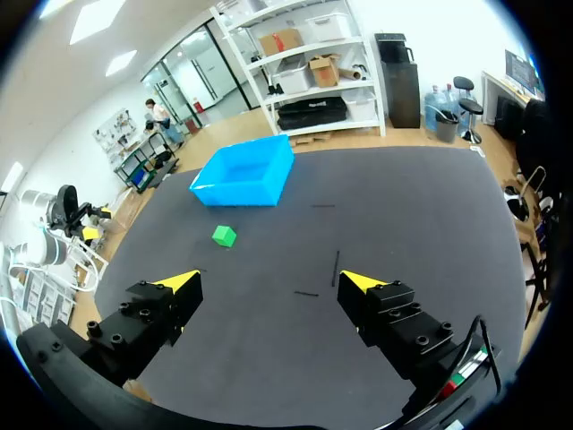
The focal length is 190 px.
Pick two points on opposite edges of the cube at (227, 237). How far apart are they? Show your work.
True size ≈ 4.7 cm
Edge pixels: (215, 230), (235, 242)
Size in pixels = √((235 − 215)² + (242 − 230)²) = 23 px
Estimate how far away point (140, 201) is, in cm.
296.0
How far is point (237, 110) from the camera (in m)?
3.52
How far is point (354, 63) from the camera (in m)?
1.36
